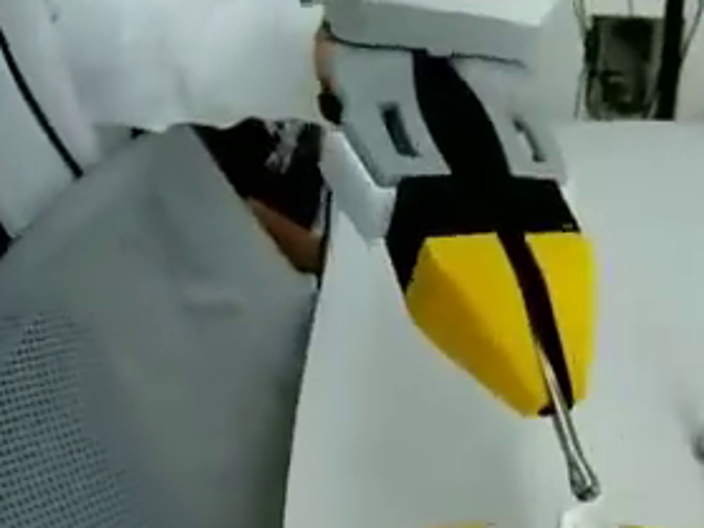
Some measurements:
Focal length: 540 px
Query: What's the range from the camera to point (632,367)?
Result: 27.9 centimetres
Query: What's the range from the camera to point (99,218)?
Result: 27.6 centimetres
Query: What's the range from the camera to point (304,468)?
Result: 27.8 centimetres
Query: What's the range from the camera to point (450,458)?
Result: 26.3 centimetres
Query: What's the range from the camera to point (79,173)?
Result: 28.4 centimetres
